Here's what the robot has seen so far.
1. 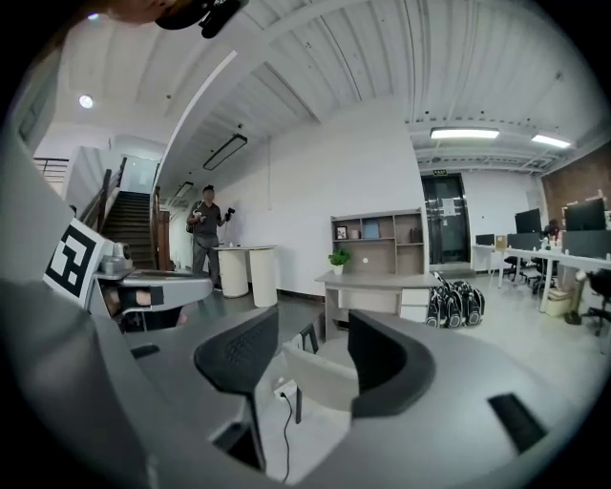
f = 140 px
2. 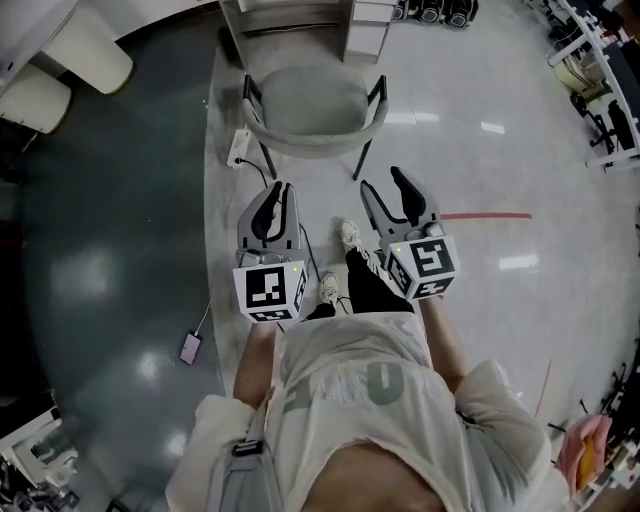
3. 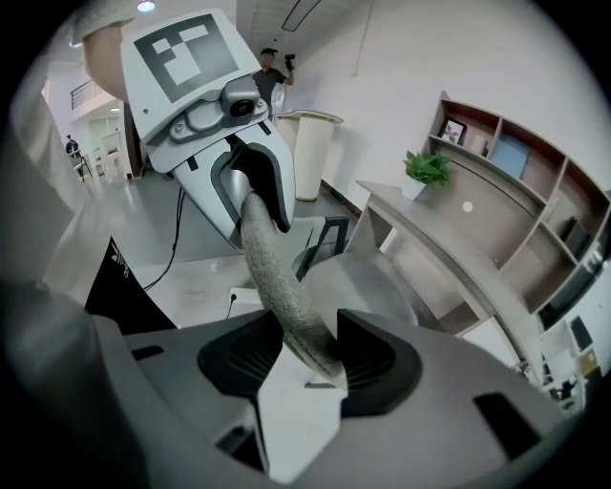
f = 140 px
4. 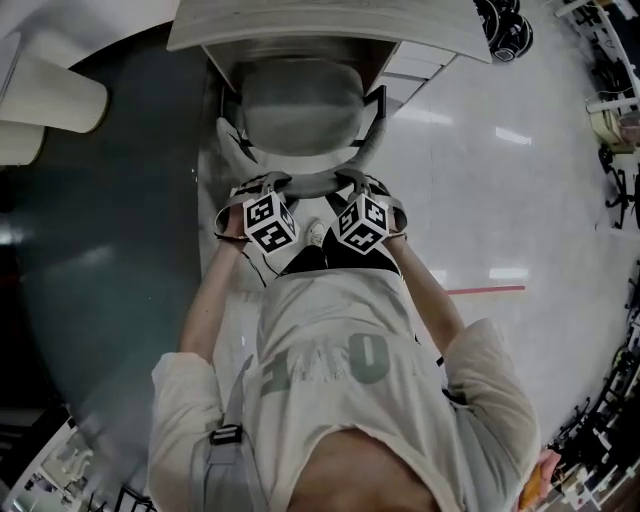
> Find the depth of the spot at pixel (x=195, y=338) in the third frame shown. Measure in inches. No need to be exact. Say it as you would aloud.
Two inches.
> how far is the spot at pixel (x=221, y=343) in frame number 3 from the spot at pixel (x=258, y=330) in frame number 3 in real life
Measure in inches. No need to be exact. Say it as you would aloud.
One inch.
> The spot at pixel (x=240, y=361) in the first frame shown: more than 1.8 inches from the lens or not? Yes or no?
Yes.
